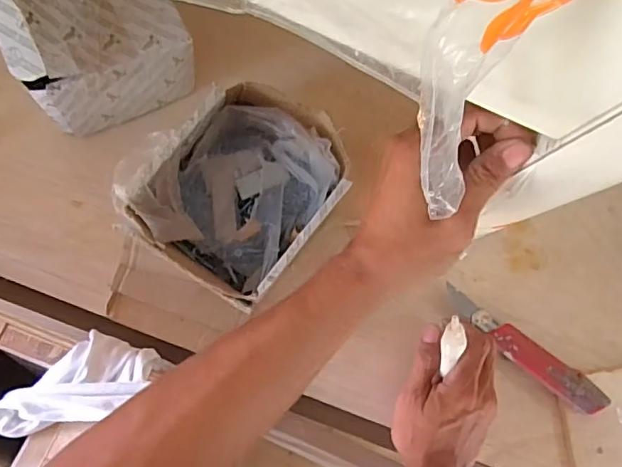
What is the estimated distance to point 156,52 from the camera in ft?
1.374

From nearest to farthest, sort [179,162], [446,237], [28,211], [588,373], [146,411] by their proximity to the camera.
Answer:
[146,411], [446,237], [179,162], [28,211], [588,373]

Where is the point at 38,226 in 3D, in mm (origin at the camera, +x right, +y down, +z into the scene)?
(-230, -6, 459)

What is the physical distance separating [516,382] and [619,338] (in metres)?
0.122

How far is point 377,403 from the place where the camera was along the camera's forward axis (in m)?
0.487

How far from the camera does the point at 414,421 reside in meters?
0.446

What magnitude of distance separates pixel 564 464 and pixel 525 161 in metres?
0.334

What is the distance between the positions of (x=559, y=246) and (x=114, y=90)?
44.2 centimetres

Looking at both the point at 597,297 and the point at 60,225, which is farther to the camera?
the point at 597,297

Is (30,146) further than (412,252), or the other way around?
(30,146)

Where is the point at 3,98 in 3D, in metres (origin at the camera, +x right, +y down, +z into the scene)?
(-0.270, -0.118, 0.479)

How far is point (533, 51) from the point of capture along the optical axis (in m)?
0.229

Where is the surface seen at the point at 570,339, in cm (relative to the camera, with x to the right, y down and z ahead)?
(25.6, 10.4, 52.7)

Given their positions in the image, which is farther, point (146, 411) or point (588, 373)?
point (588, 373)

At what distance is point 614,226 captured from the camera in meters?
0.548

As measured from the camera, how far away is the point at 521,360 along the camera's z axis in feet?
1.608

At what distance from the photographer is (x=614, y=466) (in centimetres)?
50.5

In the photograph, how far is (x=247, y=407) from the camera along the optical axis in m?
0.300

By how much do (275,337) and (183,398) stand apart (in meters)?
0.059

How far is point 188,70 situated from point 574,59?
33.2 centimetres

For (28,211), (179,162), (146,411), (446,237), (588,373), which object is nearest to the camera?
(146,411)

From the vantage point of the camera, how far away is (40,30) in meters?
0.376

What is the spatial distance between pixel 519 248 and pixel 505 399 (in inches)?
5.84
